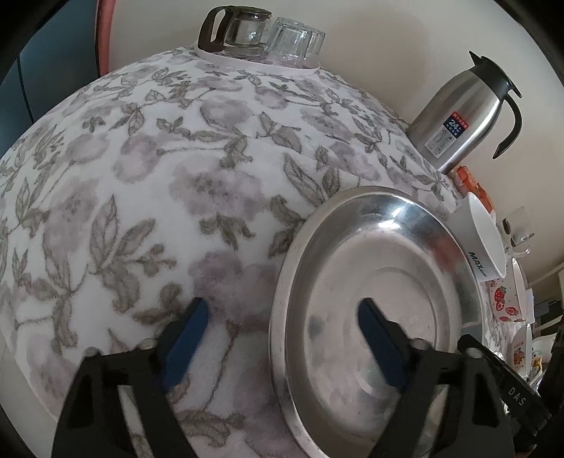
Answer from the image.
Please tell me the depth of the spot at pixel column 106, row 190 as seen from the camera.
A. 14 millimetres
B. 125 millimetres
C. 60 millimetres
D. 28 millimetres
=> B. 125 millimetres
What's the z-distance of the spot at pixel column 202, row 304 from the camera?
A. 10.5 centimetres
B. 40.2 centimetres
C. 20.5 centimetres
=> A. 10.5 centimetres
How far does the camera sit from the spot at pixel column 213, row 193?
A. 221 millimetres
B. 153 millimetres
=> B. 153 millimetres
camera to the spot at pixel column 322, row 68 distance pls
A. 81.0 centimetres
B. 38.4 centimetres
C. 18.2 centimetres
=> B. 38.4 centimetres
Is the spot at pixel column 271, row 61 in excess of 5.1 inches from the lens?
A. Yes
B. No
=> A. Yes
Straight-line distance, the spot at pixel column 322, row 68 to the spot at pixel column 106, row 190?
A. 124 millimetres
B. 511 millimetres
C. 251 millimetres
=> B. 511 millimetres
